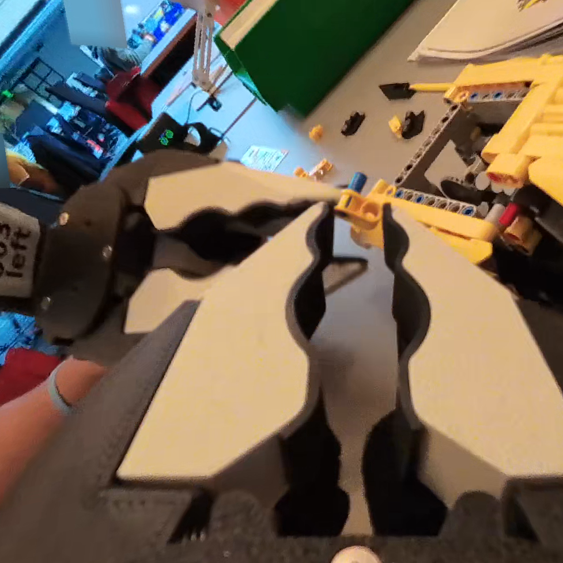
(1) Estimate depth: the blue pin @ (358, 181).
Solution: 6.0 inches
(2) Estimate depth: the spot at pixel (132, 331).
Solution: 7.8 inches
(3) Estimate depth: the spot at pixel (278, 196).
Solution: 6.7 inches
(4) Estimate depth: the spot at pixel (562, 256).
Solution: 6.0 inches
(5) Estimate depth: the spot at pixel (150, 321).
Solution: 7.6 inches
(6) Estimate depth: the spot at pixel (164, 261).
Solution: 8.9 inches
